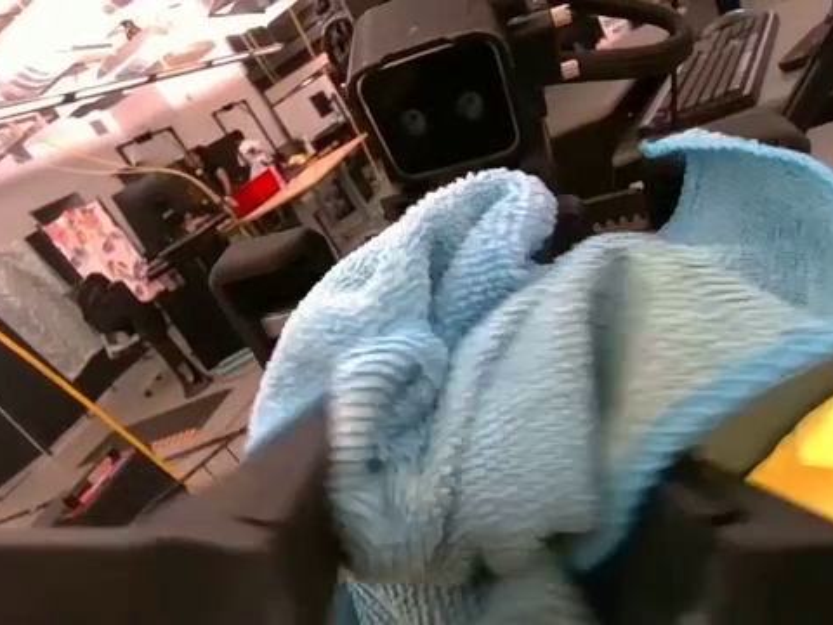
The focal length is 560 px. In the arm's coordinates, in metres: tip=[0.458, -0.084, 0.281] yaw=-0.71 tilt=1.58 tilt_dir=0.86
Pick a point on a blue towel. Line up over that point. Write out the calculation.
Blue towel: at (523, 381)
Going straight down, the gripper lands at: (462, 416)
Gap right in the image ≈ 0.014 m
Gap up in the image ≈ -0.022 m (as if seen from straight overhead; perspective puts the point's pixel above the landing spot)
Image right, in the arm's axes = (cos(yaw), sin(yaw)) = (cos(-0.71), sin(-0.71)) = (0.758, -0.652)
Image up, in the arm's axes = (-sin(yaw), cos(yaw)) = (0.652, 0.758)
Move = gap right · image right + gap up · image up = 0.014 · (0.758, -0.652) + (-0.022) · (0.652, 0.758) = (-0.004, -0.026) m
Target = tip + move = (0.458, -0.084) + (-0.004, -0.026) = (0.454, -0.110) m
Distance to move = √((-0.004)² + (-0.026)²) = 0.026 m
Lined up before the move (within 0.02 m)? 0.026 ≥ 0.02, so no
